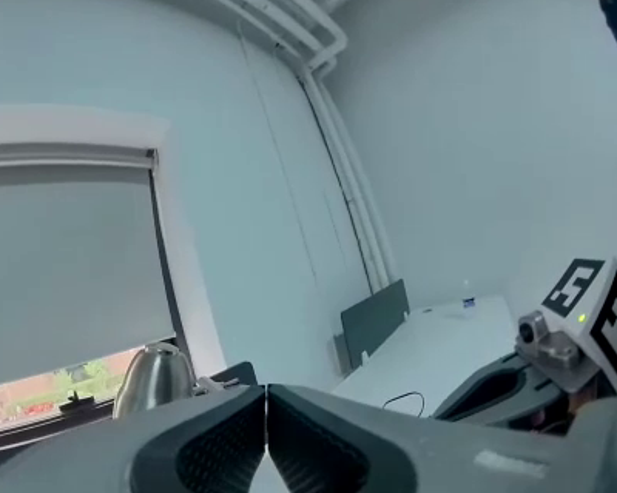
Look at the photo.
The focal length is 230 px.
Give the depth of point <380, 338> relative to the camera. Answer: roughly 1067 mm
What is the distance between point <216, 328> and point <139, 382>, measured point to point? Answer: roughly 499 mm
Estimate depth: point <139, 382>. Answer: roughly 103 mm
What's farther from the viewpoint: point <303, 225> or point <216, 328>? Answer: point <303, 225>
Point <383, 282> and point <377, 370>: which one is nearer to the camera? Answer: point <377, 370>
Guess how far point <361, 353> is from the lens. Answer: roughly 908 mm
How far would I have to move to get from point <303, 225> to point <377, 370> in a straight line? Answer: roughly 683 mm
